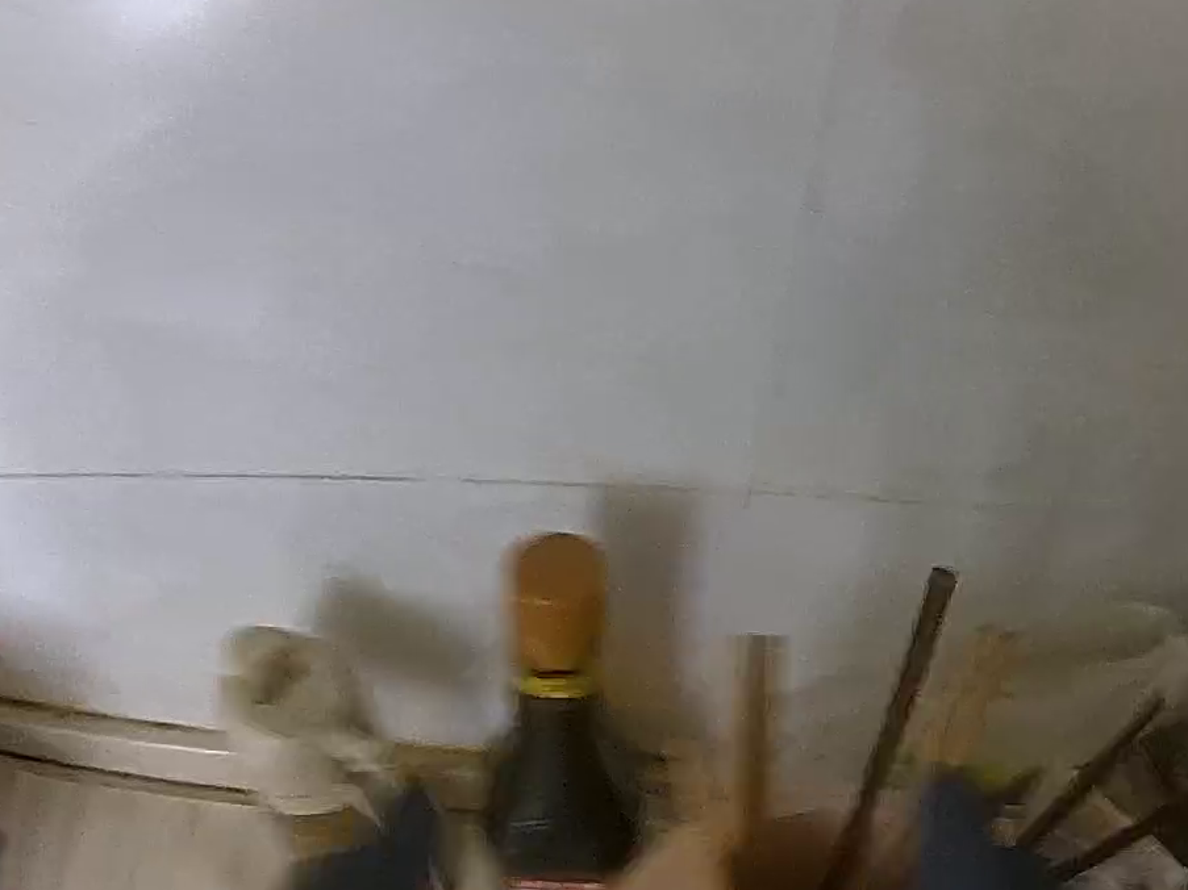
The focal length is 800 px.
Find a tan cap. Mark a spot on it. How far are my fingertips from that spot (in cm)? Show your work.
Where the fingertips would meet: at (681, 772), depth ≈ 13.1 cm
Tan cap: at (554, 572), depth ≈ 24.2 cm
Ahead = object depth - fingertip depth = 24.2 - 13.1 = 11.1 cm
Right of the fingertips ≈ -3.9 cm
Down from the fingertips ≈ -3.2 cm
Straight-line distance = √(ahead² + right² + down²) = √(11.1² + (-3.9)² + (-3.2)²) = 12.2 cm
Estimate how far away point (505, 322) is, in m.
0.232
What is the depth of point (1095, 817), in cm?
28.1
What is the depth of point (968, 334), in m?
0.240
